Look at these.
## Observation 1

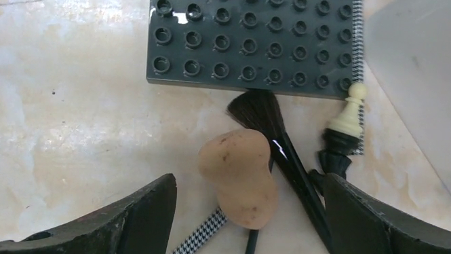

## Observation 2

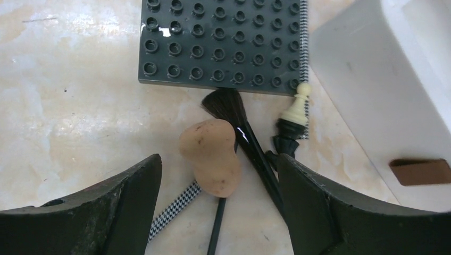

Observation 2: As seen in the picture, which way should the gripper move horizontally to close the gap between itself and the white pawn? right
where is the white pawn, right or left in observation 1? right
